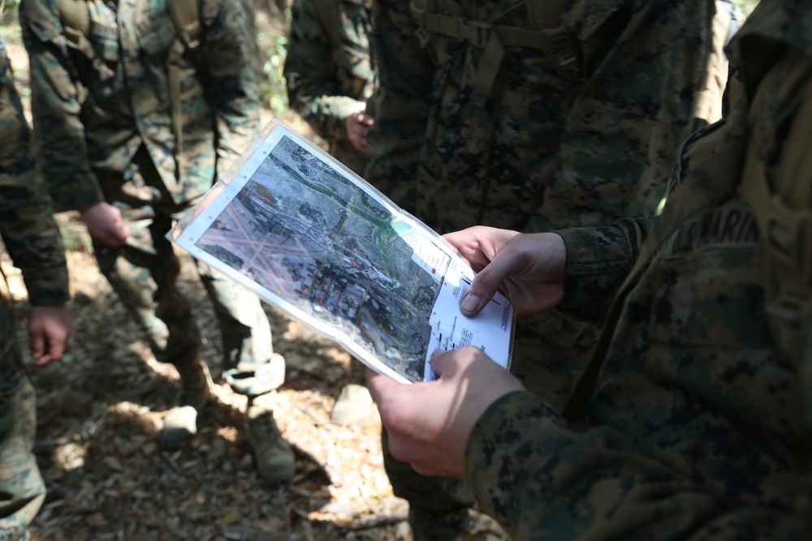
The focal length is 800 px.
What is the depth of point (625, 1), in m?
1.39
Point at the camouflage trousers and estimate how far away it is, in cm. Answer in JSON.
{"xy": [171, 305], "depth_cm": 231.2}
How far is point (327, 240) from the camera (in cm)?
111.3
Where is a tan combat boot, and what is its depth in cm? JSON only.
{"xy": [269, 443], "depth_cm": 220.6}
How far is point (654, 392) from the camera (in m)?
0.90
